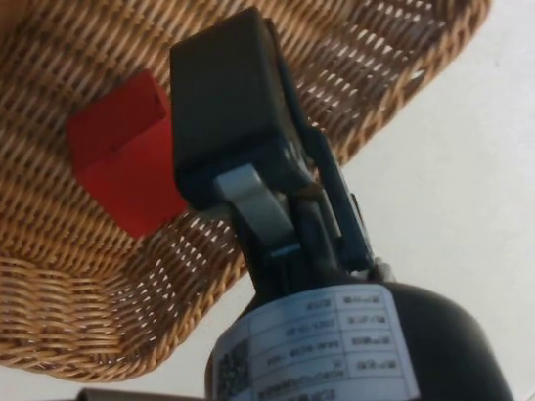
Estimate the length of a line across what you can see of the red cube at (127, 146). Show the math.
Actual size ~ 6.8 cm
Endpoints: (97, 100), (174, 217)
Size in pixels = sqrt((174 - 97)**2 + (217 - 100)**2) = 140 px
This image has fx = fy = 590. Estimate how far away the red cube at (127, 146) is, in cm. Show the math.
Distance = focal length * actual size / size in pixels = 590 * 6.8 / 140 = 28.7 cm
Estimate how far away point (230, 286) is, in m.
0.331
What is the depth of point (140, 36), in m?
0.282
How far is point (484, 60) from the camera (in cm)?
36.6
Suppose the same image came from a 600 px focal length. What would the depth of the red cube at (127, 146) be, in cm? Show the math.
Distance = focal length * actual size / size in pixels = 600 * 6.8 / 140 = 29.1 cm
